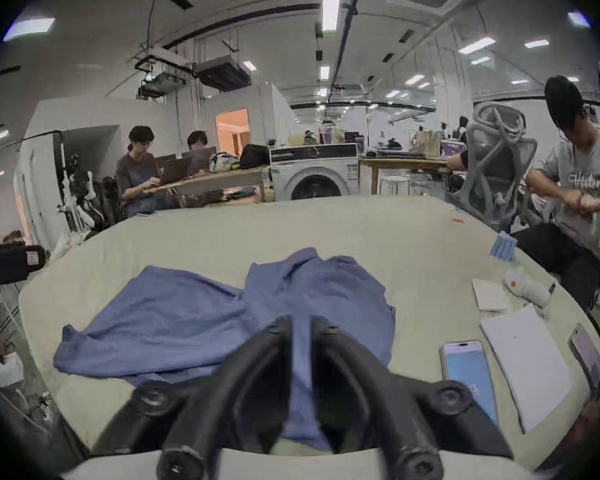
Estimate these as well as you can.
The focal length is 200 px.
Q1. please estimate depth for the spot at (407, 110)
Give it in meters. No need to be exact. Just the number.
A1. 5.87

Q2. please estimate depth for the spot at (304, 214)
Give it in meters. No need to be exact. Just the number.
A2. 0.79

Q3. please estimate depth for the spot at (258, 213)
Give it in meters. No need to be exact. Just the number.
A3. 0.87

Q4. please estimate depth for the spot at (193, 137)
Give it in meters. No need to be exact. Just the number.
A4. 1.64

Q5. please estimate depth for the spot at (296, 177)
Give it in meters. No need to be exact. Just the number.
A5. 1.29

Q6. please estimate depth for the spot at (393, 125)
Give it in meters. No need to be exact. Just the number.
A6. 6.34

